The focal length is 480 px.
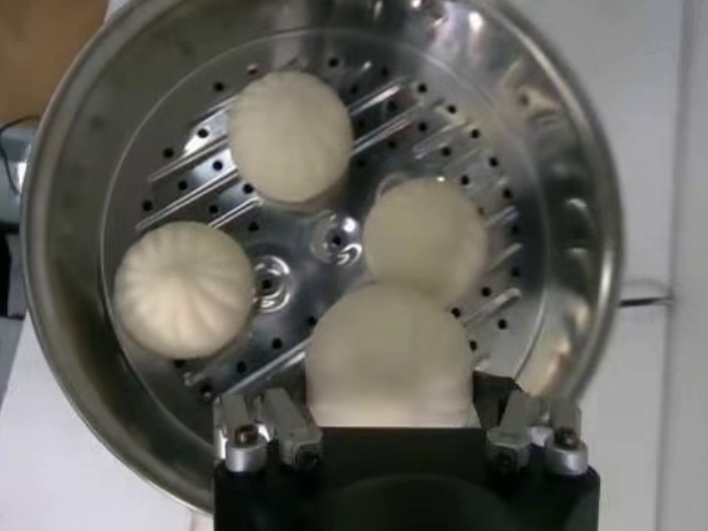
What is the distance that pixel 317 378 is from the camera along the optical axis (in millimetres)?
229

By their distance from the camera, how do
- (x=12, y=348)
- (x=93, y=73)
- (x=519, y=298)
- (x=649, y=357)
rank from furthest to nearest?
1. (x=12, y=348)
2. (x=649, y=357)
3. (x=519, y=298)
4. (x=93, y=73)

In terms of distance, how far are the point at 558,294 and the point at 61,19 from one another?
1.500m

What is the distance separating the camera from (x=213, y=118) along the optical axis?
1.028 feet

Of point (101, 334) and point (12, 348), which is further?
point (12, 348)

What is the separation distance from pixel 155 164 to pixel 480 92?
214 millimetres

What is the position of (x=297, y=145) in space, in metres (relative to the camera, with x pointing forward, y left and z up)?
(0.278, 0.032, 0.069)

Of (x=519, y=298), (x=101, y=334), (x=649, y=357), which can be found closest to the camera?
(x=101, y=334)

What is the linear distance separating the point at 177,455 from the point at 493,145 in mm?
260

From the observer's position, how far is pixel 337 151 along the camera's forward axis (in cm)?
28.8

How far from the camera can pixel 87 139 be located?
0.260 meters

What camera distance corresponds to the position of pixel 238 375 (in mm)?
290

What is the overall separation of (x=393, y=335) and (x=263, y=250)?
0.376 feet

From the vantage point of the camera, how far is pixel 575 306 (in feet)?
0.834

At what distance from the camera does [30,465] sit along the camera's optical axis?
410 mm

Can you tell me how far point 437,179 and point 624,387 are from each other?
315mm

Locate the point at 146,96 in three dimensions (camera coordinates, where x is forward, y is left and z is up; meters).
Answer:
(0.295, 0.125, 0.102)

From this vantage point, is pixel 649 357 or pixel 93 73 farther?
pixel 649 357

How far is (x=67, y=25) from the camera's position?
128.7 cm

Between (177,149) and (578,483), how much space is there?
0.925 ft

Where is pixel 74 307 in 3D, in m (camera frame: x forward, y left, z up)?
(0.245, 0.140, -0.021)

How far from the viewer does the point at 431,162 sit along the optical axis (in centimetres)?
31.4
